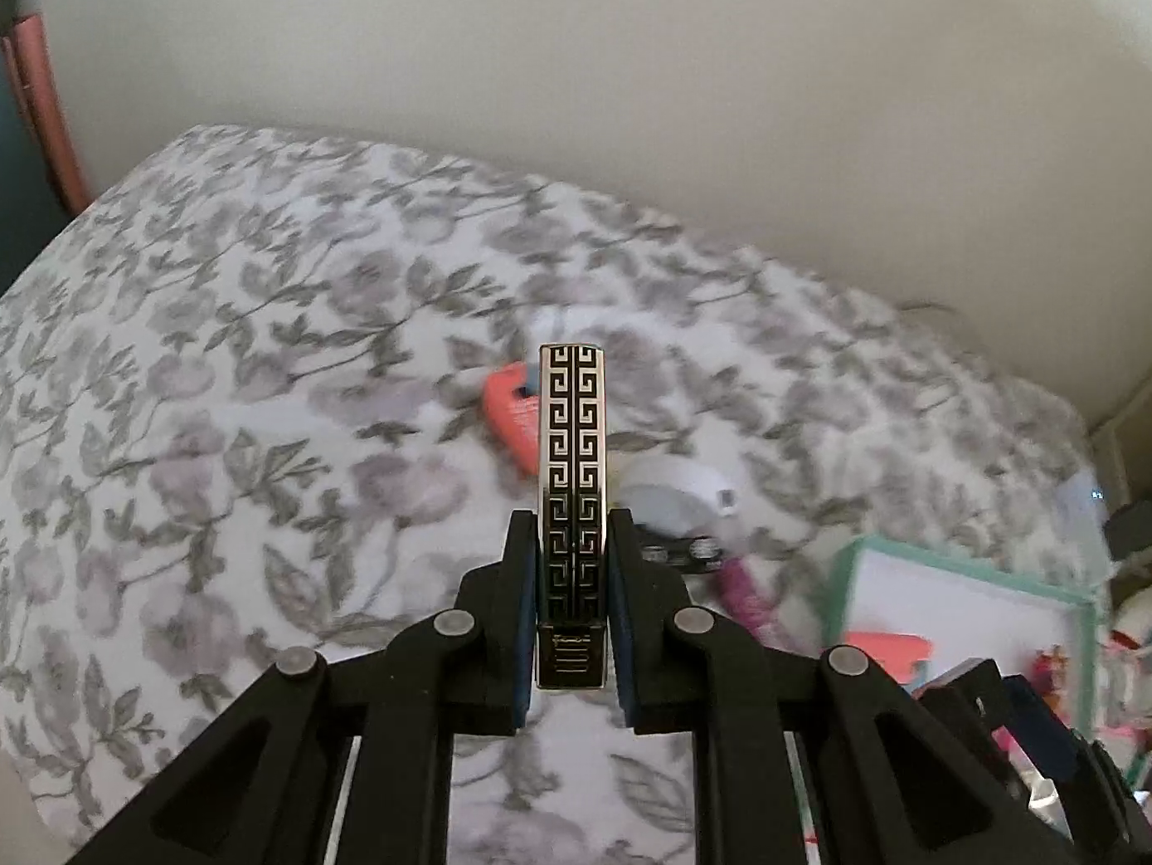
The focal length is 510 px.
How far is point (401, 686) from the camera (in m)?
0.063
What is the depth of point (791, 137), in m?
0.373
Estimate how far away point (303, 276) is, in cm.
36.3
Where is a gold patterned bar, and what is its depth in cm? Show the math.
Pixel: (573, 421)
Edge pixels: (538, 515), (605, 516)
Size in the image = √((605 − 538)² + (516 − 515)²) = 67 px
Actual size ≈ 1.5 cm
Depth = focal length × actual size ÷ size in the image = 510 × 1.5 ÷ 67 = 11.4 cm
